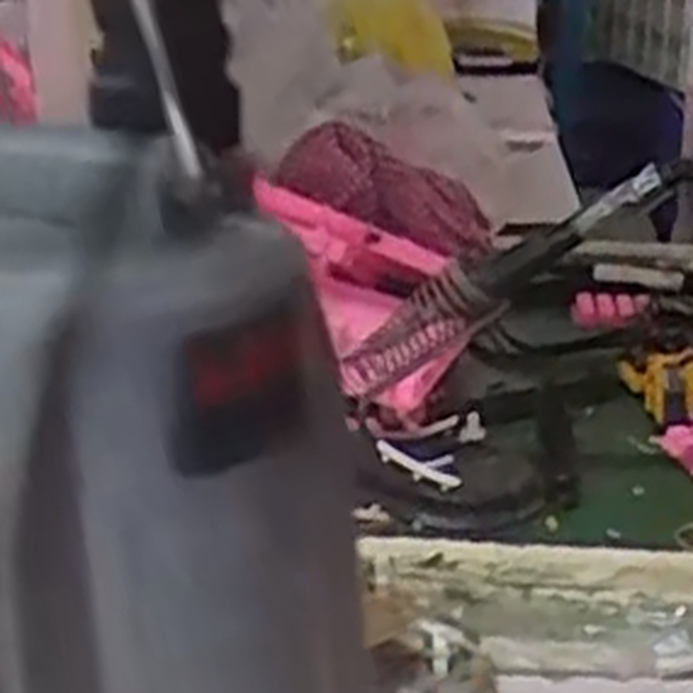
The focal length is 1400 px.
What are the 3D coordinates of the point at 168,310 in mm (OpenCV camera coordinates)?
(-13, -2, 104)

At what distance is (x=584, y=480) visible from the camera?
0.726m

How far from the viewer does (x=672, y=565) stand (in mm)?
611

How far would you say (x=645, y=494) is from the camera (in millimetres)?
711

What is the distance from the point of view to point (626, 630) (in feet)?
1.900

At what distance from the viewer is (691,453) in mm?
749

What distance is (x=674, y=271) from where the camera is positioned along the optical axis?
106.5cm

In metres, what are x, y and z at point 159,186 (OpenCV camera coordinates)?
(-0.013, -0.011, 0.105)

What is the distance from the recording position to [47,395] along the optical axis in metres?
0.097

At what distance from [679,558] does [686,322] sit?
333mm

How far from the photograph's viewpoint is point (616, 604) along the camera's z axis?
0.591 metres

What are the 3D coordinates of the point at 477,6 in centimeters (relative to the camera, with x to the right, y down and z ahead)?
(18.6, -47.2, 201.4)

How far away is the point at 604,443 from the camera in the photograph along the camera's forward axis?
77.6 cm
